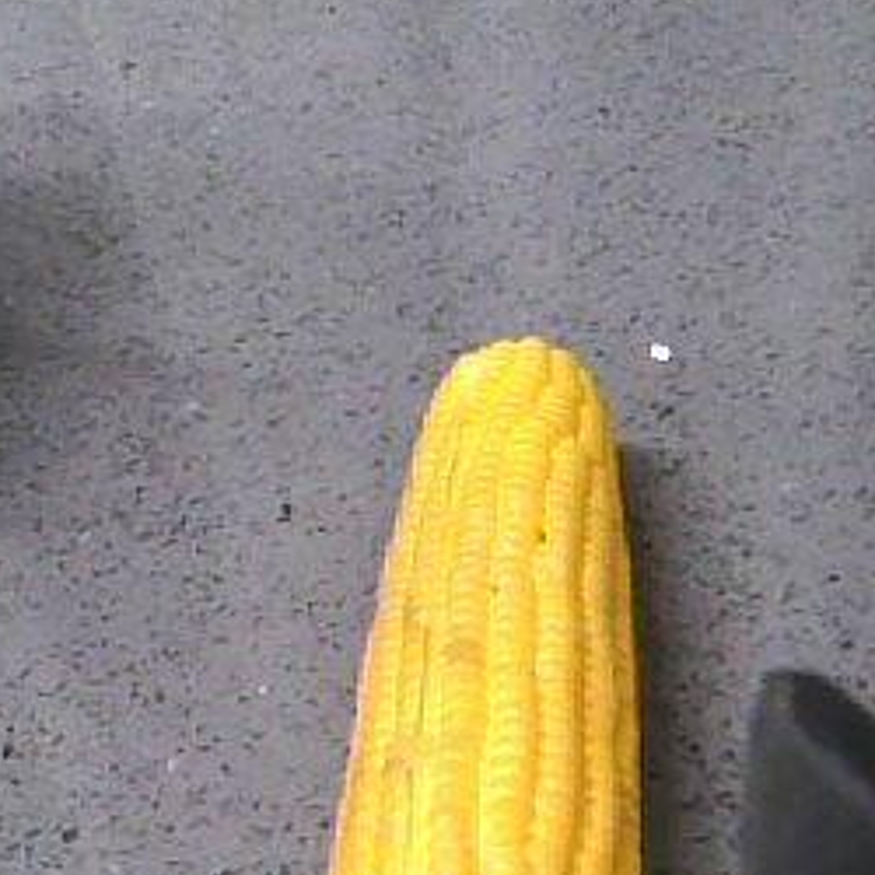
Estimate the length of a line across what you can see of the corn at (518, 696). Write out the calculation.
Real size ≈ 4.9 cm
Endpoints: (358, 696), (635, 696)
Size in the image = 635 − 358 = 277 px
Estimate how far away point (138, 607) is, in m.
0.385
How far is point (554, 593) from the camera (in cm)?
31.2
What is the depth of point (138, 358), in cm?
46.1
